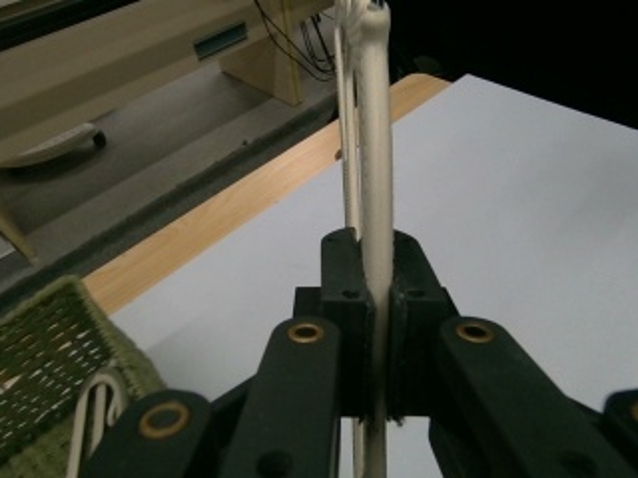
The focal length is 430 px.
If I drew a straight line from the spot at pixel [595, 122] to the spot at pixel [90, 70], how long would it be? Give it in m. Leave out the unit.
1.307
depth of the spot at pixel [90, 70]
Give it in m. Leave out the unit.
1.277
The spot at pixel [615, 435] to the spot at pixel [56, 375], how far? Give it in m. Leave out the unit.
0.403
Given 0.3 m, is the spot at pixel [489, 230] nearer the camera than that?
nope
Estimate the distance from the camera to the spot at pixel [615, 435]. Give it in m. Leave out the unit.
0.055
